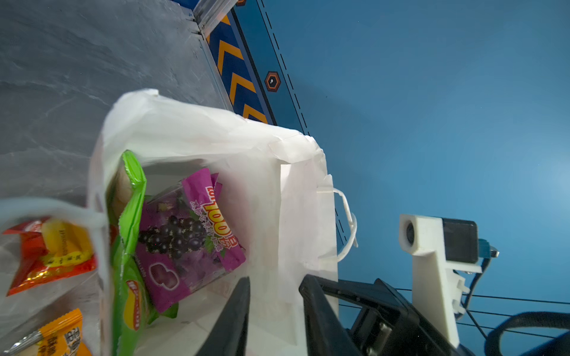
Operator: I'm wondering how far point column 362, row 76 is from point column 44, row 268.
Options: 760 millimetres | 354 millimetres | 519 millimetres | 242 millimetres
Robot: 519 millimetres
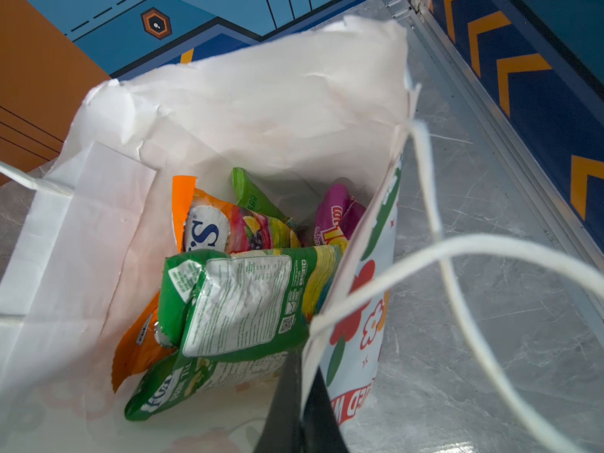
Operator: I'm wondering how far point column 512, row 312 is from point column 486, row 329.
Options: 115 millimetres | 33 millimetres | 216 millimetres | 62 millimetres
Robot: 33 millimetres
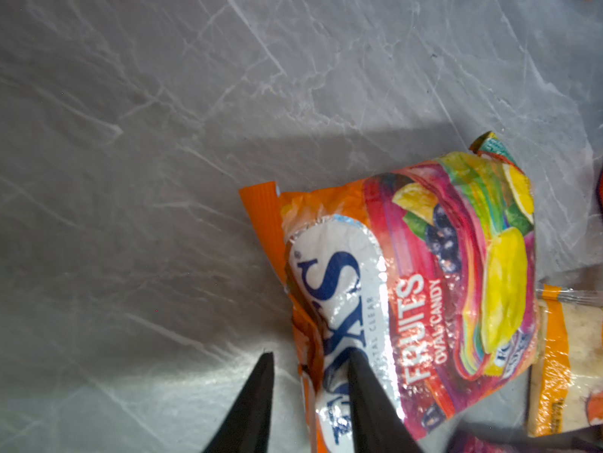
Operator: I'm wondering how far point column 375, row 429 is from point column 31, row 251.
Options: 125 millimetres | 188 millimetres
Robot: 125 millimetres
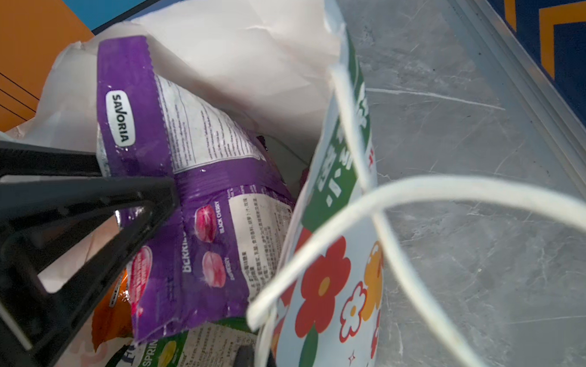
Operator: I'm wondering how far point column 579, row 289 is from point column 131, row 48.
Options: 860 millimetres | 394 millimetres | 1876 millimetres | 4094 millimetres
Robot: 394 millimetres
